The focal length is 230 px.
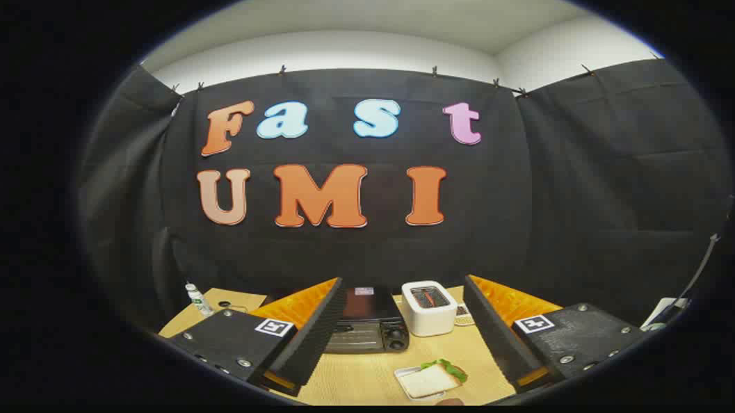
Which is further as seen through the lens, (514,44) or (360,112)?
(514,44)

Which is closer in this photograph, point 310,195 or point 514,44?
point 310,195

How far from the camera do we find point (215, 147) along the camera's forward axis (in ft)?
2.841

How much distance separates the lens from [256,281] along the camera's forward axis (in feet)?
2.826

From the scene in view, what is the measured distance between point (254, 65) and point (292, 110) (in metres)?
0.989

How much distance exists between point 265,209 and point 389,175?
1.750 ft

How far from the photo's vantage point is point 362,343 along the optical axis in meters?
0.468

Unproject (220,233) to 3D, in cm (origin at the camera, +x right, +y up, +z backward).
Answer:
(-66.8, -13.6, -85.7)

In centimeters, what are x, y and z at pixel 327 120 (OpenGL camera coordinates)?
(-18.2, 41.1, -89.2)

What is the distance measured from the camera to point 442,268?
2.938ft

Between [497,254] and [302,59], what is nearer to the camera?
[497,254]

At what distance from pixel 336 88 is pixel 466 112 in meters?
0.624

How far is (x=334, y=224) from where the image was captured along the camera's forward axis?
880 millimetres

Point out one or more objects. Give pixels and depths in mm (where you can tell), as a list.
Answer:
- bench (364, 378)
- toaster oven (368, 329): 432 mm
- sandwich (434, 379)

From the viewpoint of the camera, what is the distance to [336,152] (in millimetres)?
891

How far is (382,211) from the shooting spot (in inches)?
35.01

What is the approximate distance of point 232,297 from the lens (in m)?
0.817

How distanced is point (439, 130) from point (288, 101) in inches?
27.57
